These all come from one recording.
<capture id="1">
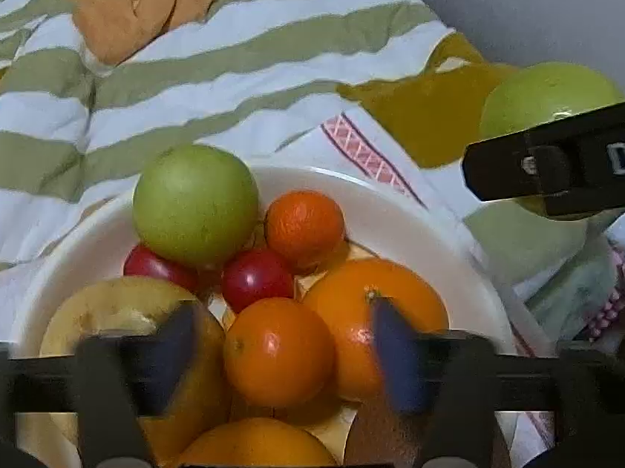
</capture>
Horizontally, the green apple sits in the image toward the left.
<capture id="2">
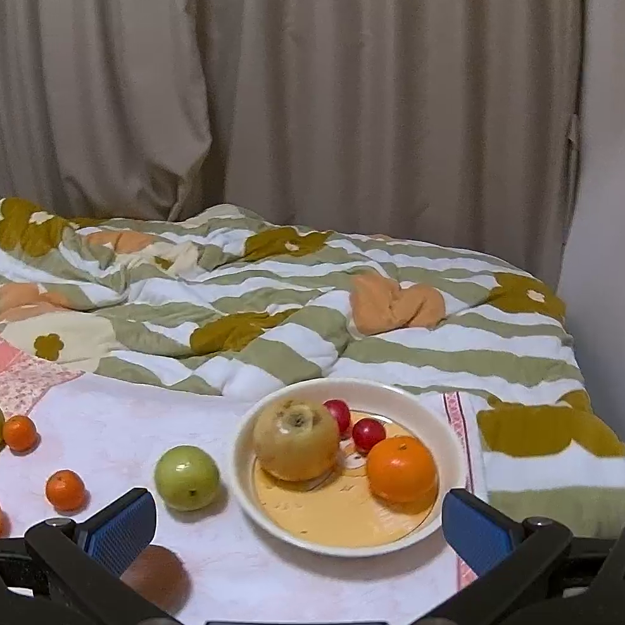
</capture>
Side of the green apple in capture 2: left.
